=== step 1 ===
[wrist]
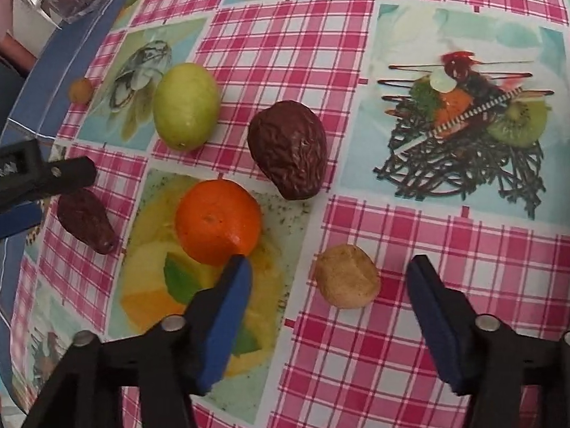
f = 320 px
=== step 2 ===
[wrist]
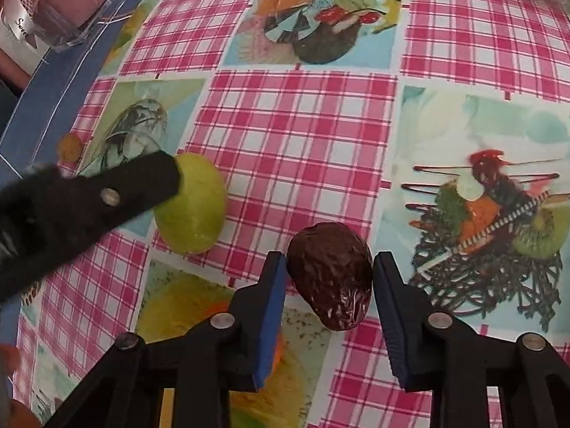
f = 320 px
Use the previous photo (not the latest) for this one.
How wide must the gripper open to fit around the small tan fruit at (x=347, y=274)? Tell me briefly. I'd estimate 2.3 cm.
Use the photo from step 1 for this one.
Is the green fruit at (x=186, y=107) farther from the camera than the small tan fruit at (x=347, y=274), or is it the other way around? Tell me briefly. Farther: the green fruit
